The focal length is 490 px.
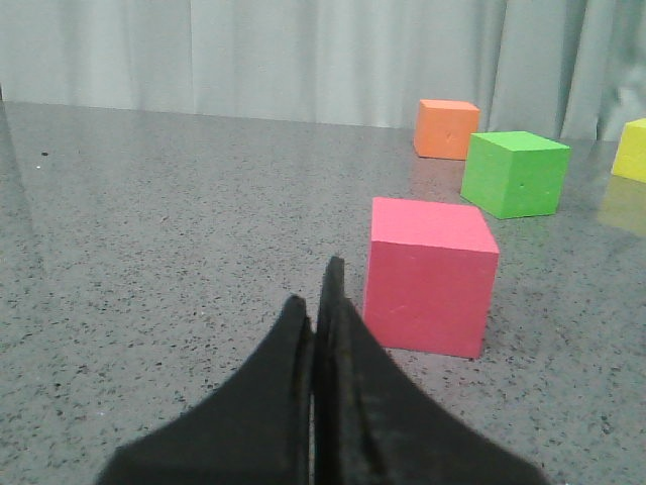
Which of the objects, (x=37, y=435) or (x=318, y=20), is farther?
(x=318, y=20)

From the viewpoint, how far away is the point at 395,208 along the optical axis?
0.28 metres

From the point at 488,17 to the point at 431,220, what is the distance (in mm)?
543

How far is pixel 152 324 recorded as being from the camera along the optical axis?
26.5 centimetres

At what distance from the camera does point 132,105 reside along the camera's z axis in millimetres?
759

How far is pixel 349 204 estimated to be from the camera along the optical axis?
0.44 m

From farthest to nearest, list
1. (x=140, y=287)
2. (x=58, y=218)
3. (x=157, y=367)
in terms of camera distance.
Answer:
(x=58, y=218)
(x=140, y=287)
(x=157, y=367)

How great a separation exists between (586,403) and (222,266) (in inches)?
8.57

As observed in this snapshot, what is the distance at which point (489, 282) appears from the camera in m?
0.24

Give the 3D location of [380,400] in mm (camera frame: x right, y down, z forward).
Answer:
(8, 27, 75)

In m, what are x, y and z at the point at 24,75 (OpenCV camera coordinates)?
(-0.448, -0.217, 0.747)

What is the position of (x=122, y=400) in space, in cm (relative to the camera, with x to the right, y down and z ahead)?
(-8.6, 7.7, 21.4)

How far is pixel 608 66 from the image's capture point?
71.8 centimetres

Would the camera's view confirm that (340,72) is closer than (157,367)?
No

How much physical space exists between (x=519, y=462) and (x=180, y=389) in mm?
189

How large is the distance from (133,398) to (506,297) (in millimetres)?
220

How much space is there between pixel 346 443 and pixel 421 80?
0.71 m

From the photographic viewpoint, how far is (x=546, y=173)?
1.402 ft

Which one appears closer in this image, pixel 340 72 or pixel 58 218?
pixel 58 218

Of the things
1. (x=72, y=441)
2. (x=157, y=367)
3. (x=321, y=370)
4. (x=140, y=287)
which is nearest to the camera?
(x=321, y=370)

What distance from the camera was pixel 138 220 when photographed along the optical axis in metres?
0.39

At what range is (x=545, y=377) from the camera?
0.797 ft

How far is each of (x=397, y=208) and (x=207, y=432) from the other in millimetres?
223
